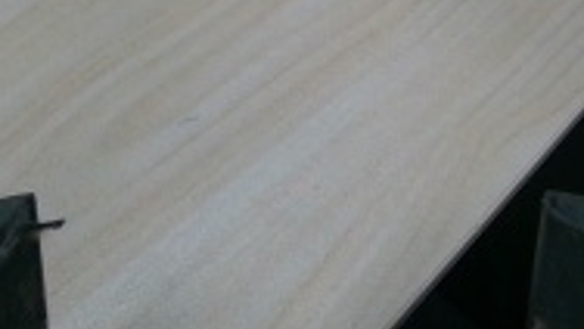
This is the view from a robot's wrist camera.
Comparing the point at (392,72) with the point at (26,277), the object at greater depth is the point at (392,72).
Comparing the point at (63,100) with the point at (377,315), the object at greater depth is the point at (63,100).
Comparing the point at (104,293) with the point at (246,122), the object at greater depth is the point at (246,122).
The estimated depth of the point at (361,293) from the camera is 12.3 centimetres.
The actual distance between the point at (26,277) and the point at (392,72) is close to 9.6 centimetres.
